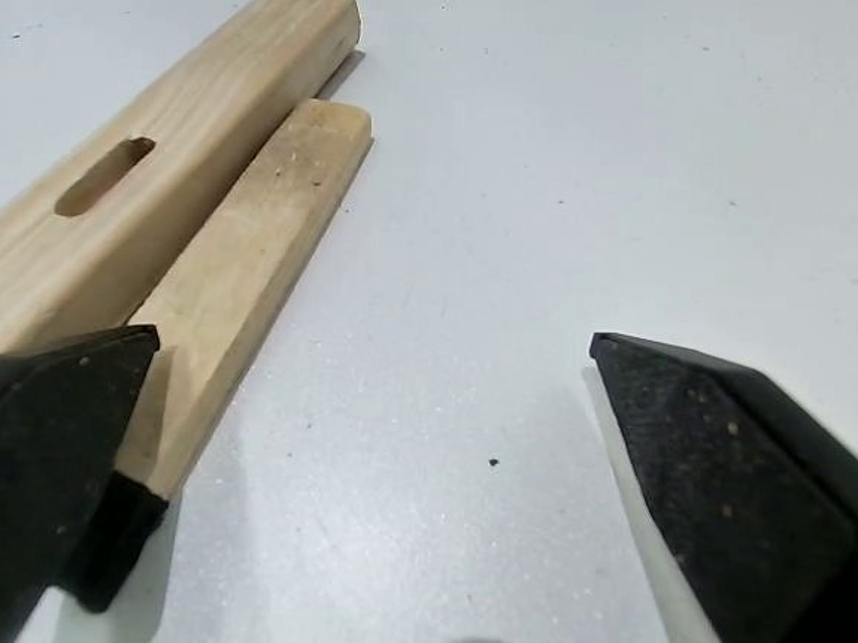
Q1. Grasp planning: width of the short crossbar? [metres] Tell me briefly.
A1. About 0.028 m, judging by the image.

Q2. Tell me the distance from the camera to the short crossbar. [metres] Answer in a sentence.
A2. It's 0.111 m away.

